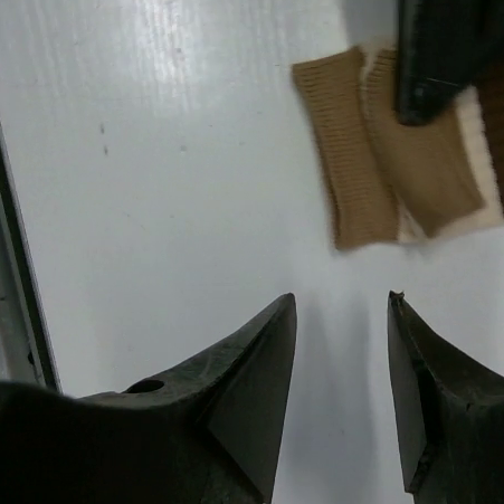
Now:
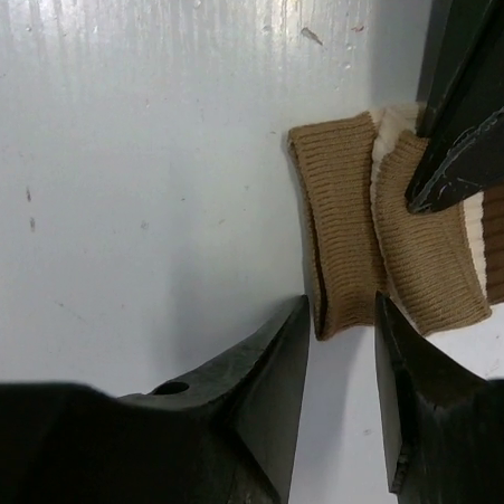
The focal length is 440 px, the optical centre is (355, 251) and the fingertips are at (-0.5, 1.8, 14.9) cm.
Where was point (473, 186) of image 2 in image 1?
[450, 85]
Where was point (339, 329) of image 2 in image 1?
[355, 242]
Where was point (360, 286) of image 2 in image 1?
[371, 202]
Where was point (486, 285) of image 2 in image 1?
[499, 196]
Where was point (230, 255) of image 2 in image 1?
[253, 172]
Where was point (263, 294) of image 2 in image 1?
[284, 206]
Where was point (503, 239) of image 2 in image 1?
out of view
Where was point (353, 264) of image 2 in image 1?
[362, 181]
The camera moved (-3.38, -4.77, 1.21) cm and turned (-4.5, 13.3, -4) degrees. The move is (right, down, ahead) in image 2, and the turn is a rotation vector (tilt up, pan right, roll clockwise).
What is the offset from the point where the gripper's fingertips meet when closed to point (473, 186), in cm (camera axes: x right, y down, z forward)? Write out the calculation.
Match in image 1: (450, 85)
Lens distortion: small
Without the rotation = (450, 85) rotated by (4.5, -13.3, 4) degrees = (360, 53)
Disparity in y = 53 - 186 = -133 px
Pixels from centre = 53 - 251 = -198 px
Depth = (focal length * move down - pixels from centre * move ahead) / disparity = (440 * (-4.77) - (-198) * 1.21) / (-133) = (-2098.8 - (-239.58)) / (-133) = -1859.22 / (-133) = 14.0 cm
Right of the camera = (x - centre x) * depth / focal length = (473 - 355) * 14.0 / 440 = 3.8 cm
Down from the camera = (y - centre y) * depth / focal length = (186 - 251) * 14.0 / 440 = -2.1 cm
Offset = (right, down, depth) - fingertips = (3.8, -2.1, 14.0) - (-0.5, 1.8, 14.9) = (4.3, -3.9, -0.9) cm
Would closing now pinch that exact spot? no
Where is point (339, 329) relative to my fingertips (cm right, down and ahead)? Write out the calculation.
Match in image 1: (355, 242)
Lens distortion: small
Without the rotation = (355, 242) rotated by (4.5, -13.3, 4) degrees = (253, 203)
Disparity in y = 203 - 329 = -126 px
Pixels from centre = 203 - 251 = -48 px
Depth = (focal length * move down - pixels from centre * move ahead) / disparity = (440 * (-4.77) - (-48) * 1.21) / (-126) = (-2098.8 - (-58.08)) / (-126) = -2040.72 / (-126) = 16.2 cm
Right of the camera = (x - centre x) * depth / focal length = (339 - 355) * 16.2 / 440 = -0.6 cm
Down from the camera = (y - centre y) * depth / focal length = (329 - 251) * 16.2 / 440 = 2.9 cm
Offset = (right, down, depth) - fingertips = (-0.6, 2.9, 16.2) - (-0.5, 1.8, 14.9) = (-0.1, 1.1, 1.3) cm
Would closing now pinch that exact spot? maybe
